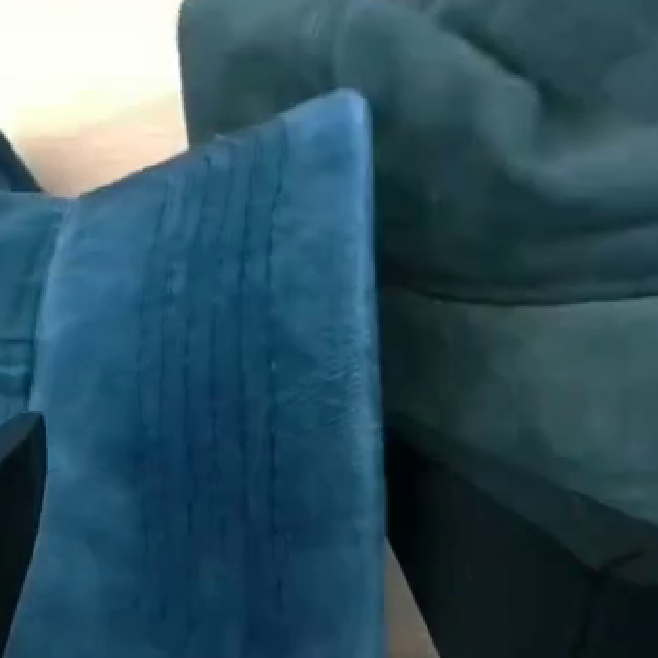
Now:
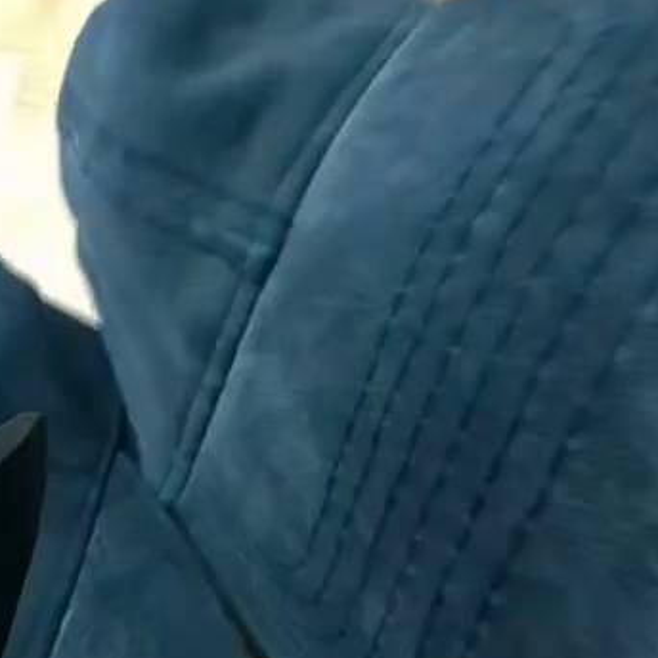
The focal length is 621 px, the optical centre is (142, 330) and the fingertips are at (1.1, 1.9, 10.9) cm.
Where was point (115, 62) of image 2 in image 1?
out of view
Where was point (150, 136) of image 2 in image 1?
out of view
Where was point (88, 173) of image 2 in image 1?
out of view
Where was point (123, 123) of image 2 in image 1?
out of view
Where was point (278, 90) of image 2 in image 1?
out of view
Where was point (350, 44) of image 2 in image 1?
[37, 222]
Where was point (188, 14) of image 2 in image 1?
out of view
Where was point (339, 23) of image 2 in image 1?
[20, 213]
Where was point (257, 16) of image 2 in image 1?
out of view
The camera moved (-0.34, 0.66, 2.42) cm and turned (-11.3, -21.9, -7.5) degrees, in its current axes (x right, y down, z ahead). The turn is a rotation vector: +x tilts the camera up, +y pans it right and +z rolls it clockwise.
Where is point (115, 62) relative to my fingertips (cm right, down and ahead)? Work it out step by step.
Same point in image 1: out of view, so can't triangulate
Estimated depth ≈ 14.4 cm
Right of the camera = (x − centre x) × depth / focal length = (115 − 142) × 14.4 / 621 = -0.6 cm
Down from the camera = (y − centre y) × depth / focal length = (62 − 330) × 14.4 / 621 = -6.2 cm
From the fingertips = (right, down, depth) − fingertips = (-0.6, -6.2, 14.4) − (1.1, 1.9, 10.9) = (-1.7, -8.1, 3.5) cm
Between the fingers? no
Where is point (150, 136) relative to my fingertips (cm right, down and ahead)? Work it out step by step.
Same point in image 1: out of view, so can't triangulate
Estimated depth ≈ 14.1 cm
Right of the camera = (x − centre x) × depth / focal length = (150 − 142) × 14.1 / 621 = 0.2 cm
Down from the camera = (y − centre y) × depth / focal length = (136 − 330) × 14.1 / 621 = -4.4 cm
From the fingertips = (right, down, depth) − fingertips = (0.2, -4.4, 14.1) − (1.1, 1.9, 10.9) = (-0.9, -6.3, 3.2) cm
Between the fingers? no
